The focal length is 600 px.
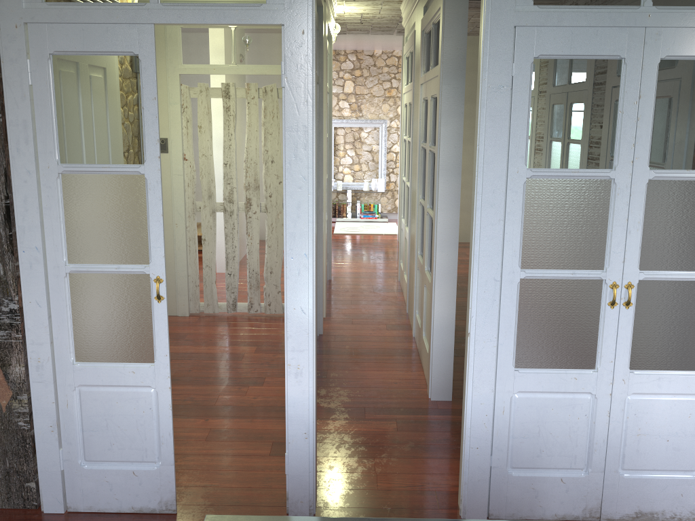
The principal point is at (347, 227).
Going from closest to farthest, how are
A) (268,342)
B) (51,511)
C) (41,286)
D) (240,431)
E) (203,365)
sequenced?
(41,286) < (51,511) < (240,431) < (203,365) < (268,342)

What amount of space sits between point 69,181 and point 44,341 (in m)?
0.72

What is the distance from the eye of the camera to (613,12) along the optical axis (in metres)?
2.36

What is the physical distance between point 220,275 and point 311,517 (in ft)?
17.9

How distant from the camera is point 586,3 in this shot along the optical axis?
2.38m

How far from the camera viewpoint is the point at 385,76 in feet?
34.8

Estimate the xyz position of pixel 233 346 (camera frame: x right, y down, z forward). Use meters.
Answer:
(-0.92, 0.96, 4.84)

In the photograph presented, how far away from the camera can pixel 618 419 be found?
2.67 m

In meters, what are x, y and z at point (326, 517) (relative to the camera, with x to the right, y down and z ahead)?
(-0.06, 0.85, 1.76)

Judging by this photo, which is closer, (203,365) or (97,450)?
(97,450)

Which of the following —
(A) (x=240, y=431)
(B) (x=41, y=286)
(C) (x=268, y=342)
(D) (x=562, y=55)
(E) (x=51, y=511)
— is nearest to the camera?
(D) (x=562, y=55)

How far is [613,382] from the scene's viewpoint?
2641 millimetres

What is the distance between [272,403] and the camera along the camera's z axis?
388cm

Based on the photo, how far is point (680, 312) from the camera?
2.60 meters

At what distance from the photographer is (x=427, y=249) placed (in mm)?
4338

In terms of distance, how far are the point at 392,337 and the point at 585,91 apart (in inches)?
121

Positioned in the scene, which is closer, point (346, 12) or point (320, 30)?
point (320, 30)

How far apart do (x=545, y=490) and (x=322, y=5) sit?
3.64 m

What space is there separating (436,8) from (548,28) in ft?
5.20

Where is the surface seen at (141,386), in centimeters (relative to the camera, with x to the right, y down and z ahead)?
(-92, 71, 269)

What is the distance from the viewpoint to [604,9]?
2.37m

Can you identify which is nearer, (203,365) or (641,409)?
(641,409)

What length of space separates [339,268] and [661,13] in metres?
5.39
